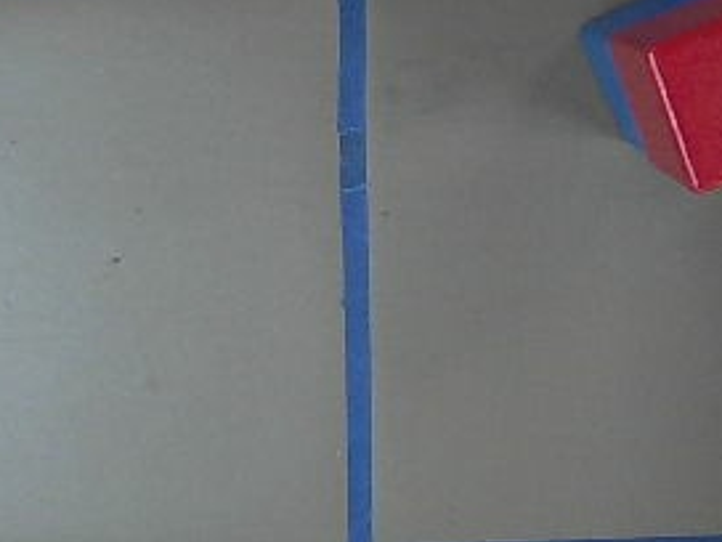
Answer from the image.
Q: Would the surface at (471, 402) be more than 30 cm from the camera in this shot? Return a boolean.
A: true
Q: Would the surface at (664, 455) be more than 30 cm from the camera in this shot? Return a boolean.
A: true
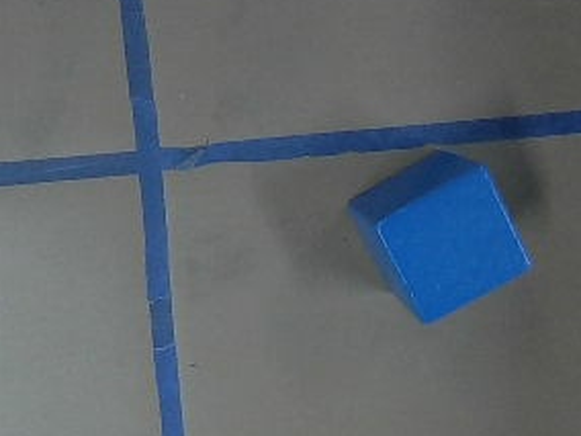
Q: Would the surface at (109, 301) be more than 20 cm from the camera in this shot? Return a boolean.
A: true
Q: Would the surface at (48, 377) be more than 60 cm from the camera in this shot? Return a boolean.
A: false
